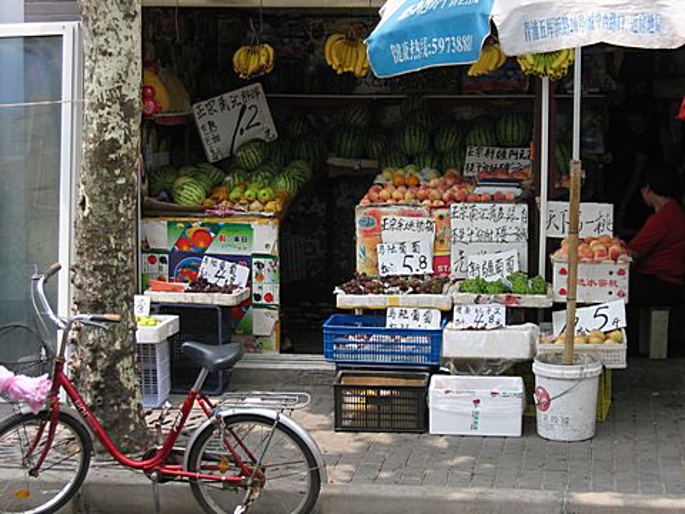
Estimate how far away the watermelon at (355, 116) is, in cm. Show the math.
Edge pixels: (343, 116), (370, 116)
True size ~ 25.4 cm
Apparent size = 370 - 343 = 27 px
Focal length ~ 1170 px
Depth = focal length * true size / apparent size = 1170 * 25.4 / 27 = 1100.7 cm
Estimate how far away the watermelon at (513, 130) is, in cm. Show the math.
Edge pixels: (495, 130), (531, 130)
True size ~ 31.2 cm
Apparent size = 531 - 495 = 36 px
Depth = focal length * true size / apparent size = 1170 * 31.2 / 36 = 1014.0 cm
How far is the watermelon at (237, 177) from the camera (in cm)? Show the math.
Edge pixels: (223, 183), (249, 173)
True size ~ 24.2 cm
Apparent size = sqrt((249 - 223)**2 + (183 - 173)**2) = 28 px
Depth = focal length * true size / apparent size = 1170 * 24.2 / 28 = 1011.2 cm
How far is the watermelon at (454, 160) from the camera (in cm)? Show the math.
Edge pixels: (461, 147), (461, 173)
True size ~ 22.3 cm
Apparent size = 173 - 147 = 26 px
Depth = focal length * true size / apparent size = 1170 * 22.3 / 26 = 1003.5 cm
